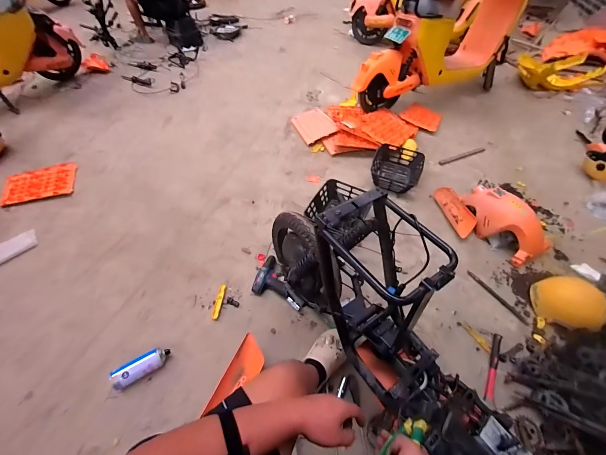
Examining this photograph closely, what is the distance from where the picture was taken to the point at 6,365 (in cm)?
98.2

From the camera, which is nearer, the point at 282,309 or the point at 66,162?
the point at 282,309

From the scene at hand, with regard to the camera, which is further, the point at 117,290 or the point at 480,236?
the point at 480,236

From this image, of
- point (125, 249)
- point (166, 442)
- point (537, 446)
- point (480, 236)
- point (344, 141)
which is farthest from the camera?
point (344, 141)

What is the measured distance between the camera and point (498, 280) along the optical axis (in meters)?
1.40

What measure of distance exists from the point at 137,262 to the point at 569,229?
2425mm

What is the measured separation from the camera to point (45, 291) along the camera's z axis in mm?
1181

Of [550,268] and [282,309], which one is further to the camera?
[550,268]

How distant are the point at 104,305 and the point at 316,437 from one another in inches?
43.92

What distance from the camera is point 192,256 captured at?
1327 mm

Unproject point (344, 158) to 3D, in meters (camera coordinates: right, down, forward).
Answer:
(0.282, -0.464, 1.899)

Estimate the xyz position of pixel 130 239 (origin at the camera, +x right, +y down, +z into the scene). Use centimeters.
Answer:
(-86.2, 5.9, 140.0)

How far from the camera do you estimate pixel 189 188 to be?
1606 millimetres

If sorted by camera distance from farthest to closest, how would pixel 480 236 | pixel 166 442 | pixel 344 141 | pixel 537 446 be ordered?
pixel 344 141 → pixel 480 236 → pixel 537 446 → pixel 166 442

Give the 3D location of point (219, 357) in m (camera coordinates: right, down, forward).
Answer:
(-0.314, 0.490, 1.062)

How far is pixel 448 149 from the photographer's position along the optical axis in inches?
80.12

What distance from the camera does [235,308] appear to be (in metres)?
1.17

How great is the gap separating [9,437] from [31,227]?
2.921ft

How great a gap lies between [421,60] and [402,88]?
0.705ft

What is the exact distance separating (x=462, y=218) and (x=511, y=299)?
0.47m

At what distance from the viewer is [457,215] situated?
1.62 metres

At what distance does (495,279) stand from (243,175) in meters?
1.48

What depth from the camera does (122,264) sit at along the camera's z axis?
1290 millimetres
